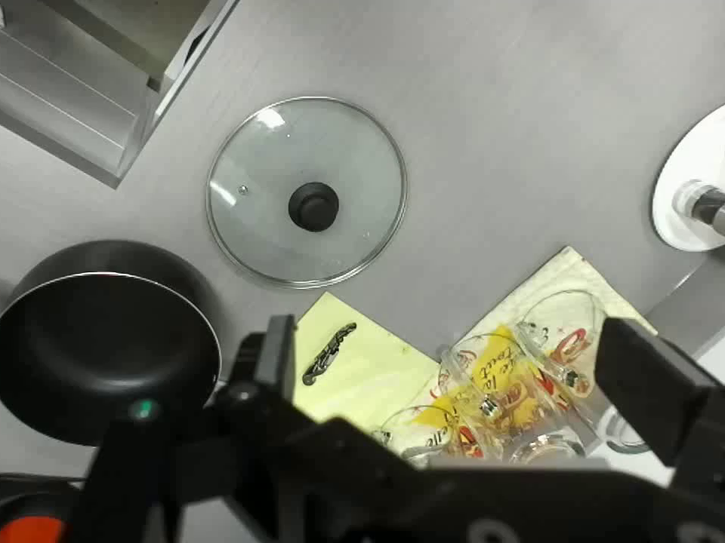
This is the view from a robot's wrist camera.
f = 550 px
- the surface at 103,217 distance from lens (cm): 62.3
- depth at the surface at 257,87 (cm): 59.6
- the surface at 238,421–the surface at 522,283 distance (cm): 75.9
